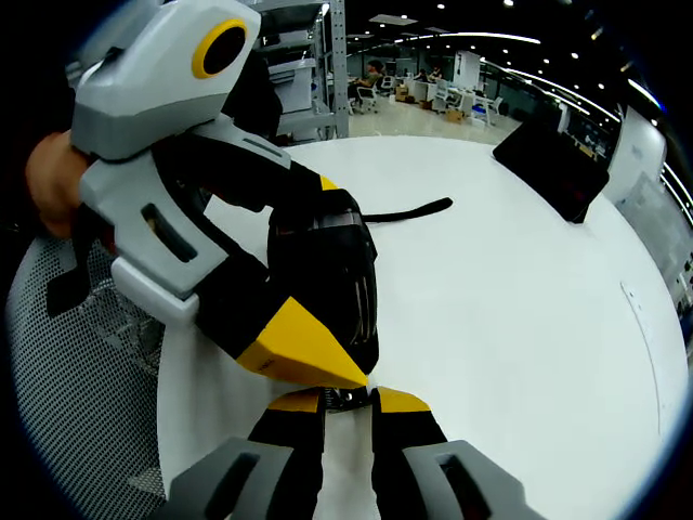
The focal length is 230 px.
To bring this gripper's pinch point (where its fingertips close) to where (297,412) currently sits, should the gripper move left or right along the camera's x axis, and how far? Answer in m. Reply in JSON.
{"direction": "left", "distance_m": 0.025}

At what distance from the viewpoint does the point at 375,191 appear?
0.869 feet

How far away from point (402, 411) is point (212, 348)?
0.466 ft

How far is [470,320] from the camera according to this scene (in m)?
0.153

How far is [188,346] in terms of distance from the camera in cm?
14.7

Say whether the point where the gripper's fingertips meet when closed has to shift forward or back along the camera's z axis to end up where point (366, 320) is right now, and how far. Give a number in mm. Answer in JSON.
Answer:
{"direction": "back", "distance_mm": 25}

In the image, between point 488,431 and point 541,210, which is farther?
point 541,210

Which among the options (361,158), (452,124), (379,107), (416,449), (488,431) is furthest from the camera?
(379,107)

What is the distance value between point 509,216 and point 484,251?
0.300 feet

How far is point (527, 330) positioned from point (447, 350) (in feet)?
0.255

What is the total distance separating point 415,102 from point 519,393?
16.162ft

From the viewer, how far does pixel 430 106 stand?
3211 mm

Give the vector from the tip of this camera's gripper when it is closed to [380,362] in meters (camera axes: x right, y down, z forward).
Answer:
(0.017, -0.005, 0.016)

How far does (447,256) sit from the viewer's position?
0.635 ft

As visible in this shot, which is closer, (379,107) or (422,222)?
(422,222)

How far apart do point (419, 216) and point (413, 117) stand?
3.692 meters

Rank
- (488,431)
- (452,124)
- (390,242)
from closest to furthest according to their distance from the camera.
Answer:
(488,431) → (390,242) → (452,124)

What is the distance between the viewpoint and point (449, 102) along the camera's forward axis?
2926 millimetres

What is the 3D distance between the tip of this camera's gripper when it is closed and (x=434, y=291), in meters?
0.092

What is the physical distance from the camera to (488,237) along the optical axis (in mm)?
206

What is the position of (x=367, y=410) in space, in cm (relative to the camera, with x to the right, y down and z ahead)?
(1.1, 8.2, 12.2)

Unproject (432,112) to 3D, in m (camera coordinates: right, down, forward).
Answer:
(1.506, -2.931, 3.177)

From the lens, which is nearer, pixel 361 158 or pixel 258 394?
pixel 258 394

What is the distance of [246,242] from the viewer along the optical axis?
225 millimetres

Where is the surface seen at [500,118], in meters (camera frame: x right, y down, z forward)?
(3.135, -3.224, 3.128)

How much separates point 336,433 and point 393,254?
149 mm

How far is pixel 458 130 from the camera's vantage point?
2559mm
